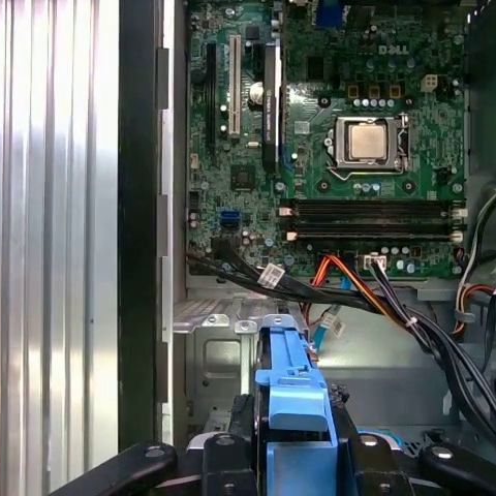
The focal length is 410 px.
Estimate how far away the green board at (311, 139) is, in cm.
36.4
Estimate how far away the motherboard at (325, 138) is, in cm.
36.5
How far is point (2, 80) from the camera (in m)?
0.381
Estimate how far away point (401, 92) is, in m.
0.359
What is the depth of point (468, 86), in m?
0.367
